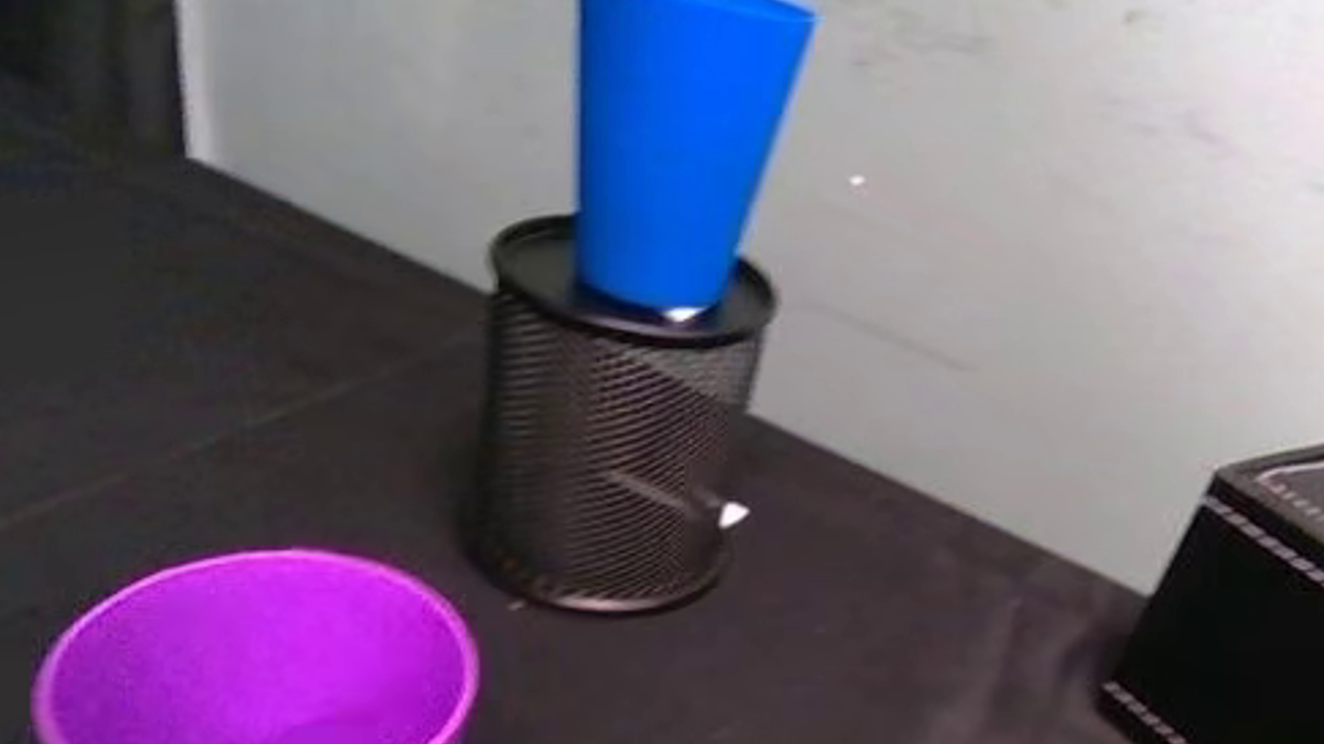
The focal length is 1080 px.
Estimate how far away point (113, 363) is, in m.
0.39
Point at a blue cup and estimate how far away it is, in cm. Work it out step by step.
Location: (690, 55)
Edge pixels: (580, 109), (764, 170)
Size in the image = √((764 - 580)² + (170 - 109)²) = 194 px
Actual size ≈ 5.0 cm
Depth = focal length × actual size / size in the image = 1080 × 5.0 / 194 = 27.8 cm
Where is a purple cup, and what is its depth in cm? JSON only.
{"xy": [249, 723], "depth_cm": 20.9}
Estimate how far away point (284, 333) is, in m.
0.43
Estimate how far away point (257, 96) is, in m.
0.93
